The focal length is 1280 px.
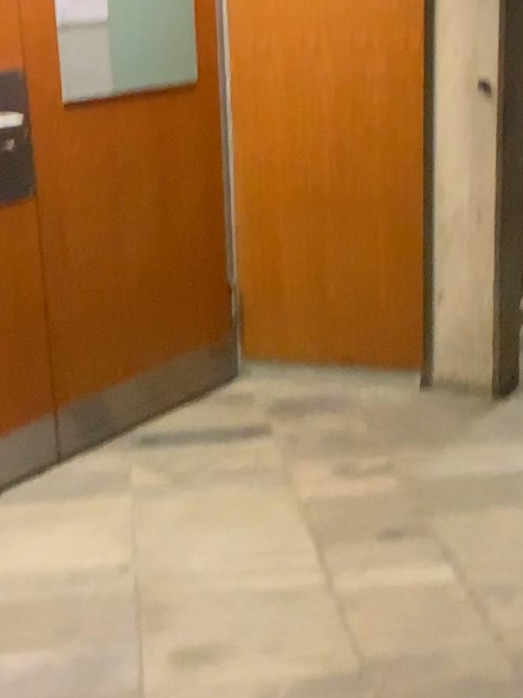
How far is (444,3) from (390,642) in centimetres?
204

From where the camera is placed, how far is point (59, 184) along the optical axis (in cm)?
370

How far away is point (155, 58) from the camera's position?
399cm

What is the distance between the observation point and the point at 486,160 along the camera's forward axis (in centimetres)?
411

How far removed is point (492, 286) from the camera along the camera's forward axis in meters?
4.26

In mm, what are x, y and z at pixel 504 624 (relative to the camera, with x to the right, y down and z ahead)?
(542, 614, 2881)

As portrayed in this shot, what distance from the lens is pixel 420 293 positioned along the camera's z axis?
13.9 ft

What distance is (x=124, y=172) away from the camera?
3959mm

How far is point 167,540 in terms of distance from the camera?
3.39 m

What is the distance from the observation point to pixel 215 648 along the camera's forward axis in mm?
2817

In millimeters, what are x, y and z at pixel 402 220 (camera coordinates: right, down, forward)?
(461, -419, 4196)

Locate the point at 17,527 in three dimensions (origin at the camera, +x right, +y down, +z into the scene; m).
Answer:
(-0.66, 0.49, 3.49)

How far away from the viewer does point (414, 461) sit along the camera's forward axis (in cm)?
385
